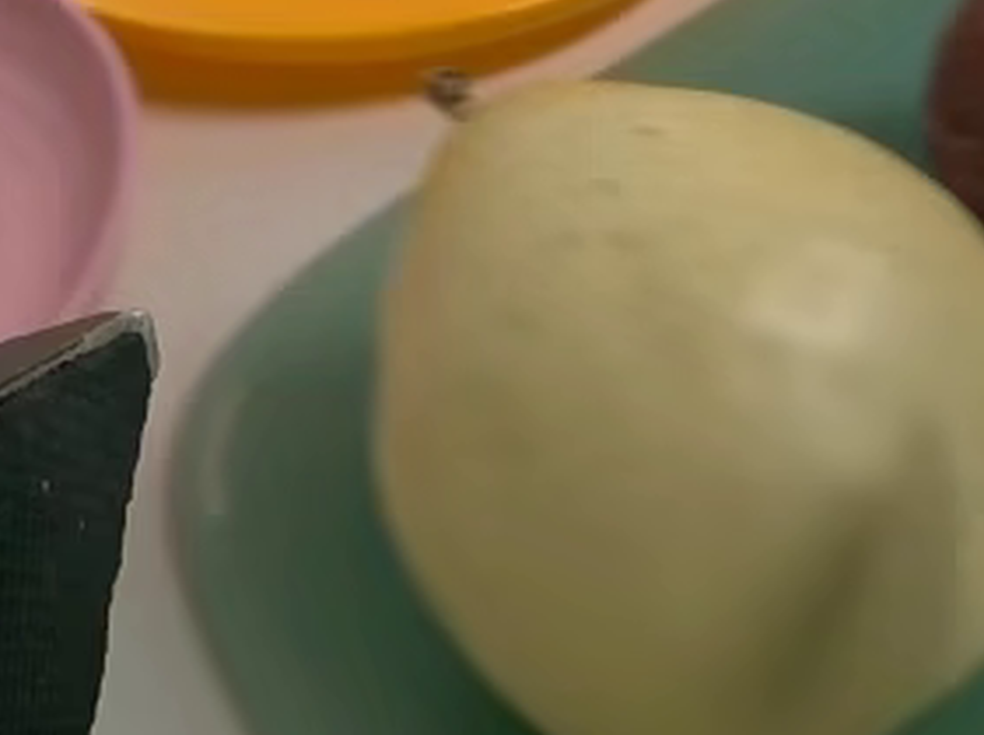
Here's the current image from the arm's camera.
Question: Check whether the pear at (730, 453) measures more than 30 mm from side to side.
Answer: Yes.

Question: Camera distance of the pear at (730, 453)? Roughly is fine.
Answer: 5 in or so.

